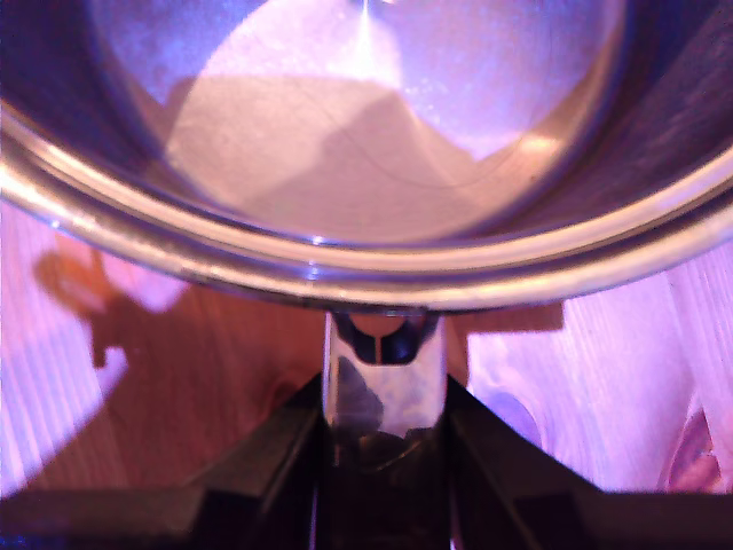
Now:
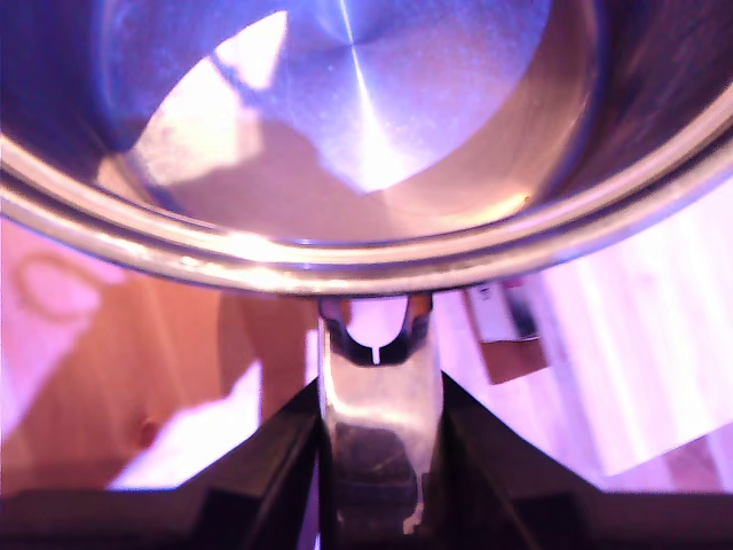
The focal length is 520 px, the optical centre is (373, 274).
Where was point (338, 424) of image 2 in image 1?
moved
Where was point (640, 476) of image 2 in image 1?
out of view
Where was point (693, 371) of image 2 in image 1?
out of view
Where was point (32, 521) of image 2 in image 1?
on the gripper
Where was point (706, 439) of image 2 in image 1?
out of view
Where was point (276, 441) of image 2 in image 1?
on the gripper
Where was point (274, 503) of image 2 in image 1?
on the gripper
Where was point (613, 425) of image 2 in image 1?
out of view
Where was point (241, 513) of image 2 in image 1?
on the gripper
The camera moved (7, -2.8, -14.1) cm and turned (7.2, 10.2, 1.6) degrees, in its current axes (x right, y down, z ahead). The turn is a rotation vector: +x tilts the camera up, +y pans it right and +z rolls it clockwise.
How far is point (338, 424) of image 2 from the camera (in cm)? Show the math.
Same point in image 1: it moved, so can't triangulate
Depth ≈ 9.1 cm
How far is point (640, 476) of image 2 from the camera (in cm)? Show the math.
Same point in image 1: out of view, so can't triangulate
Depth ≈ 41.7 cm
